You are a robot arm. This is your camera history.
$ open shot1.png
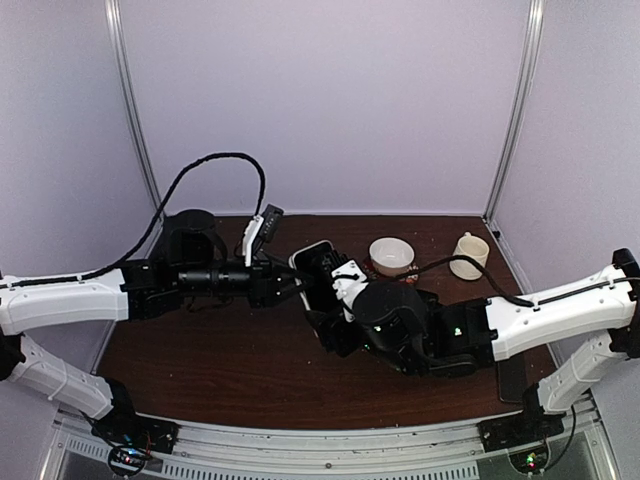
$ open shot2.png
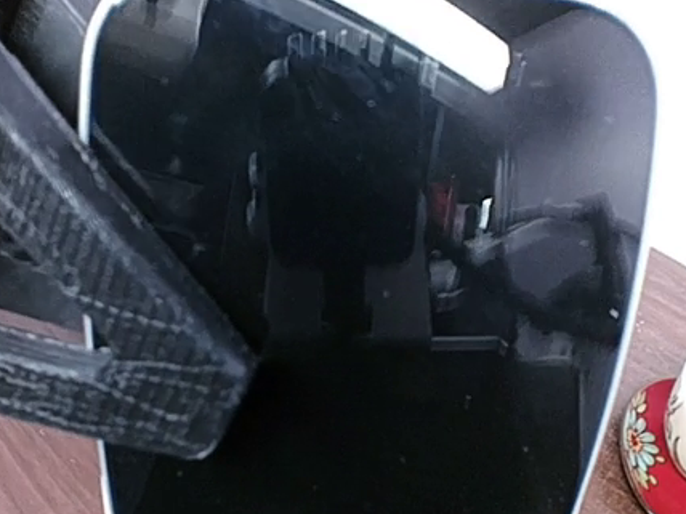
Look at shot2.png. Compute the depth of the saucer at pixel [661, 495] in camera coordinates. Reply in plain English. Depth: 317 mm.
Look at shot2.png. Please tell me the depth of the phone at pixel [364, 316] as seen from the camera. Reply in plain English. I'd say 64 mm.
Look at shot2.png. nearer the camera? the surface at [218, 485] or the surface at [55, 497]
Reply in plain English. It looks like the surface at [218, 485] is nearer.
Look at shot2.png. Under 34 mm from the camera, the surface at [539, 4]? No.
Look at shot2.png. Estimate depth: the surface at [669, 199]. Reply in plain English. 552 mm or so.
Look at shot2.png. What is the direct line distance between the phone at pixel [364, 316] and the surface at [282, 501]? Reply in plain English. Just about 28 mm.
